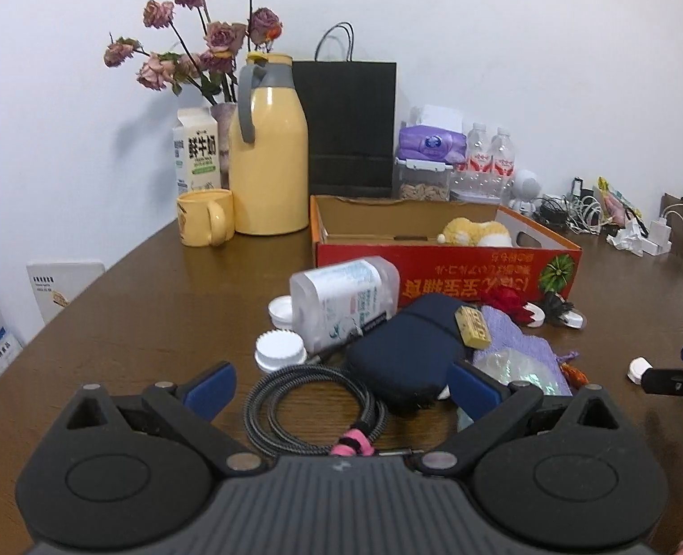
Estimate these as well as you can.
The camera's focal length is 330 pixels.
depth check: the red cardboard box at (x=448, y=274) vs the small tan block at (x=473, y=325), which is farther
the red cardboard box
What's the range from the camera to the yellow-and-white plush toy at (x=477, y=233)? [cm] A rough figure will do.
45 cm
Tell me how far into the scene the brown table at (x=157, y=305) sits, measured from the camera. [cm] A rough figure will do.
34 cm
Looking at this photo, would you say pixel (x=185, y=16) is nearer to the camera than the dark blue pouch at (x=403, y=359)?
no
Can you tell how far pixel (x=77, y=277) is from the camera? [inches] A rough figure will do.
33 in
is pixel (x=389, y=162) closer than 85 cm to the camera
yes
